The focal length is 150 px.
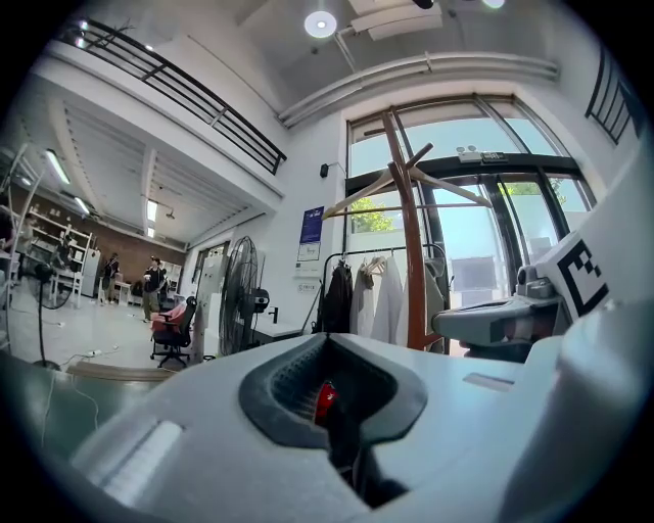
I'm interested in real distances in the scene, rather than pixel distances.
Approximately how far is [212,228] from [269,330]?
363.2cm

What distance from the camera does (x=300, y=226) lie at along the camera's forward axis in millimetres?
1864

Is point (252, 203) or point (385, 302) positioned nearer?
point (385, 302)

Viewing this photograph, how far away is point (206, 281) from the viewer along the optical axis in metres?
2.045

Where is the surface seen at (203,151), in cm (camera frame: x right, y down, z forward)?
(-137.5, -123.4, 124.3)

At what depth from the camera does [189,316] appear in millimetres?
1922

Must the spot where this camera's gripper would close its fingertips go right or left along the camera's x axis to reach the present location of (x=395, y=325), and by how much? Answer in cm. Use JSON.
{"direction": "right", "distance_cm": 41.1}

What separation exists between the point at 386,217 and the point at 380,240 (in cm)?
30.1

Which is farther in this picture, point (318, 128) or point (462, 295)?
point (318, 128)

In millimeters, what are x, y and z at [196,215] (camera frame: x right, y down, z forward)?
(-2900, -1034, 2789)

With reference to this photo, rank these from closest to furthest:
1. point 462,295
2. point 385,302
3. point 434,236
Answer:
point 385,302 → point 462,295 → point 434,236

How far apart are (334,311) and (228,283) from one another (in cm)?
71.3

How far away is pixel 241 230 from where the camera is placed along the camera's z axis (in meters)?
2.723

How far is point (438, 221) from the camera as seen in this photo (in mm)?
1355

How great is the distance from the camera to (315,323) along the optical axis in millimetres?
1337

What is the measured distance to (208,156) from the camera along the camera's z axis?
130.5 centimetres

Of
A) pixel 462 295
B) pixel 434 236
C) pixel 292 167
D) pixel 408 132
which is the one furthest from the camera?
pixel 292 167

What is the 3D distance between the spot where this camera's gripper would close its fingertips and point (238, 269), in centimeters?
92.7

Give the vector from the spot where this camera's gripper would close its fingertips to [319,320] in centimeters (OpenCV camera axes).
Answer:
(-6.8, 47.6, 121.0)

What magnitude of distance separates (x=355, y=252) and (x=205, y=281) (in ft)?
7.553

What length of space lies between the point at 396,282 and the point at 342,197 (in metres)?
1.369

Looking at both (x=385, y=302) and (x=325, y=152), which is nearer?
(x=385, y=302)

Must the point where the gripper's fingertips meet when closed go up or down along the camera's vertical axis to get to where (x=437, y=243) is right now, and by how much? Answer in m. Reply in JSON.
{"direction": "up", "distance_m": 0.224}

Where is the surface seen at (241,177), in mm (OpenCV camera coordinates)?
(-1098, -1094, 1719)

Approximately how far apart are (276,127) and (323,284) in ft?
11.366

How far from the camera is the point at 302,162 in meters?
2.296

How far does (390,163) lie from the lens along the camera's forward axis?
253mm
